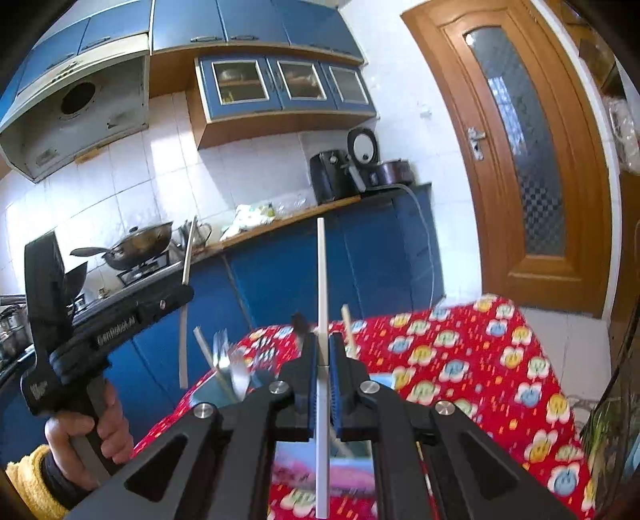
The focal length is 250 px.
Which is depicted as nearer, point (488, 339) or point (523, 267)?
point (488, 339)

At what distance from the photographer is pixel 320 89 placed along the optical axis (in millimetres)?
1060

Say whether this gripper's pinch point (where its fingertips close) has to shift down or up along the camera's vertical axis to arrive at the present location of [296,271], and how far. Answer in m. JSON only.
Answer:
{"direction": "up", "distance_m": 0.062}

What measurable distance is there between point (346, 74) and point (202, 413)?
1735mm

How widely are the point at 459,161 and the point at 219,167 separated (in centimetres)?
130.4

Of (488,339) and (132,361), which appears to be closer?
(488,339)

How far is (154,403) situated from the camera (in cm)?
58.6

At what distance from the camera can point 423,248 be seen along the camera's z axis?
1.329 m

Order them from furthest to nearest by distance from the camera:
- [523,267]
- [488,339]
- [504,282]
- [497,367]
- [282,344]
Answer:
[504,282] > [523,267] > [282,344] > [488,339] > [497,367]

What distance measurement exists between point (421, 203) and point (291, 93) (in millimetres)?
939

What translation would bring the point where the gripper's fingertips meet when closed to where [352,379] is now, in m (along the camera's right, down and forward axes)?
(0.011, 0.002, -0.043)

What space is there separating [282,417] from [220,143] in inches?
53.41

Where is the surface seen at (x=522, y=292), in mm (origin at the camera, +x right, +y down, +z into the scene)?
(1149, 82, 1051)

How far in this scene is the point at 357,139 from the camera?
1.346 meters

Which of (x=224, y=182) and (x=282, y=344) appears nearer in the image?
(x=282, y=344)

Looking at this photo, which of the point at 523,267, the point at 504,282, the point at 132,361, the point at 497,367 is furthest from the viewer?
the point at 504,282

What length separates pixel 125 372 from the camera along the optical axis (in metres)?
0.532

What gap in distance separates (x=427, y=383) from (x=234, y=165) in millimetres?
1300

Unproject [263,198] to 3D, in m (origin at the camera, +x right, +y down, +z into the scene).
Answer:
(-0.316, -0.436, 1.272)

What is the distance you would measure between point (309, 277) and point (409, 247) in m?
0.642

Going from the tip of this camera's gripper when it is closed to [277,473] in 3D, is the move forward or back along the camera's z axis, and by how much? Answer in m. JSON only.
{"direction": "forward", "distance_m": 0.048}

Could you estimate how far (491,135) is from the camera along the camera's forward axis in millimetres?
859

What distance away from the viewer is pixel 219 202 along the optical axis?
1.139 meters

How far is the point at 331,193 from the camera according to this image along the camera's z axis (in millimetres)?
1168

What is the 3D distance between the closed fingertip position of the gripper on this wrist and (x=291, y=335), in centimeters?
37.8

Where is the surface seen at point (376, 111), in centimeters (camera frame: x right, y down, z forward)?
(37.0, -110.6, 132.2)

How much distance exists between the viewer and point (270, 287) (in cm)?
80.8
